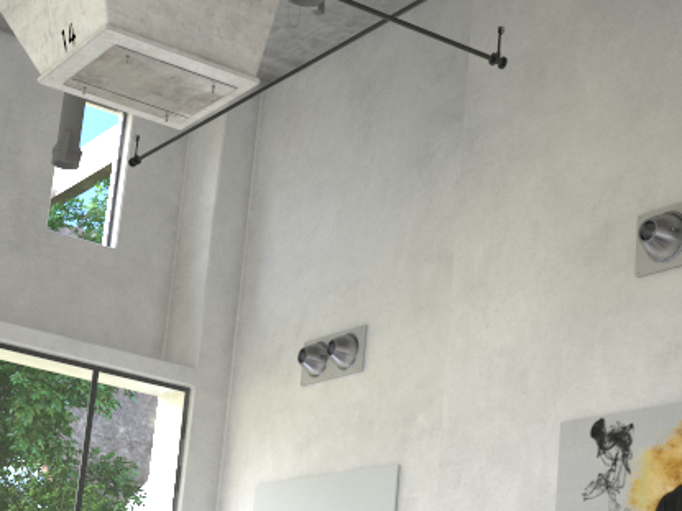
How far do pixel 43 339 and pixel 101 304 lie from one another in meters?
1.45

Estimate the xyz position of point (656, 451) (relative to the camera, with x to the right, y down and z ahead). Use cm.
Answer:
(209, 132, 990)

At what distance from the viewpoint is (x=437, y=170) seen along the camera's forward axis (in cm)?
1359

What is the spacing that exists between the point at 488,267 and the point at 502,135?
1125 mm

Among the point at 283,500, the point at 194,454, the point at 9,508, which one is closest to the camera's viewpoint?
the point at 283,500

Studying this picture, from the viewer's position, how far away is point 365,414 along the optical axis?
13.5 metres

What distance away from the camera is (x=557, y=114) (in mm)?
11699

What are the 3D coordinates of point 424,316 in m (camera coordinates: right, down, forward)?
(0.74, 0.56, 13.16)

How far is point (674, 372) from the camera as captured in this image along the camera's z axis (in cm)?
999

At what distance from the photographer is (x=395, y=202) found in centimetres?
1402

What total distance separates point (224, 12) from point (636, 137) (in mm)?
3143

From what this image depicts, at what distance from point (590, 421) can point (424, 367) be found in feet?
8.90

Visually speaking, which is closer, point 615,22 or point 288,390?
point 615,22

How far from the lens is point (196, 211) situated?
16410mm

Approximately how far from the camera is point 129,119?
16701mm

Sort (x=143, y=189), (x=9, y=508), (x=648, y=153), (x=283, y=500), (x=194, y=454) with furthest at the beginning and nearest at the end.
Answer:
1. (x=9, y=508)
2. (x=143, y=189)
3. (x=194, y=454)
4. (x=283, y=500)
5. (x=648, y=153)

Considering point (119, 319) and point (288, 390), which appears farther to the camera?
point (119, 319)

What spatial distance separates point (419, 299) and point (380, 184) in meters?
1.53

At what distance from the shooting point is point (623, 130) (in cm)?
1104

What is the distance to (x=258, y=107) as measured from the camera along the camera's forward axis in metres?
16.7

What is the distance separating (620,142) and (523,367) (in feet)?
5.93

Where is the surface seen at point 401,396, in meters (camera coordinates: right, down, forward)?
(0.54, 1.28, 13.13)

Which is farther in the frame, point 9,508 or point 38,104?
point 9,508
